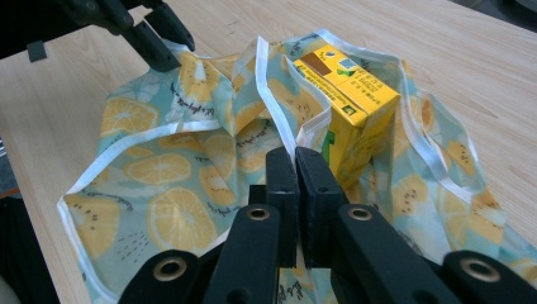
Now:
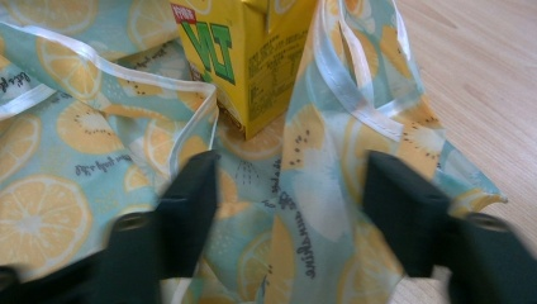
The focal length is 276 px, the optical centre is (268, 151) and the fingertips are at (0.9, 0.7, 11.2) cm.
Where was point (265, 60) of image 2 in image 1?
[353, 151]
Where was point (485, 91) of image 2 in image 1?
[530, 173]
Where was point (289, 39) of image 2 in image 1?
[370, 138]
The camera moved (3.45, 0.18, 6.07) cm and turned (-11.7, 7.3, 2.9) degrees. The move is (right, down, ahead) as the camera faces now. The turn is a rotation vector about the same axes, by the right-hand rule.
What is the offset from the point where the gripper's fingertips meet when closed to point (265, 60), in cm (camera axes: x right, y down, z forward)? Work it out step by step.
Match in image 1: (353, 151)
Lens distortion: small
Corrected for the turn = (353, 151) rotated by (11.7, -7.3, -2.9) degrees = (316, 91)
Shift in x = 316 - 265 = 51 px
Pixels from centre = 316 - 268 = 48 px
Depth = (focal length · move right - pixels from centre · move ahead) / shift = (276 · 3.45 - 48 · 6.07) / 51 = (952.2 - 291.36) / 51 = 660.84 / 51 = 13.0 cm
Right of the camera = (x - centre x) · depth / focal length = (265 - 268) · 13.0 / 276 = -0.1 cm
Down from the camera = (y - centre y) · depth / focal length = (60 - 151) · 13.0 / 276 = -4.3 cm
Offset = (right, down, depth) - fingertips = (-0.1, -4.3, 13.0) - (0.9, 0.7, 11.2) = (-1.0, -5.0, 1.8) cm
Between the fingers? no
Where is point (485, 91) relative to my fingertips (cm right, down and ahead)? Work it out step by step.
Match in image 1: (530, 173)
Lens distortion: small
Corrected for the turn = (530, 173) rotated by (11.7, -7.3, -2.9) degrees = (471, 106)
Shift in y = 106 - 91 = 15 px
Pixels from centre = 106 - 151 = -45 px
Depth = (focal length · move down - pixels from centre · move ahead) / shift = (276 · 0.18 - (-45) · 6.07) / 15 = (49.68 - (-273.15)) / 15 = 322.83 / 15 = 21.5 cm
Right of the camera ≈ 17.1 cm
Down from the camera ≈ -4.7 cm
Offset = (right, down, depth) - fingertips = (17.1, -4.7, 21.5) - (0.9, 0.7, 11.2) = (16.2, -5.4, 10.3) cm
Between the fingers? no
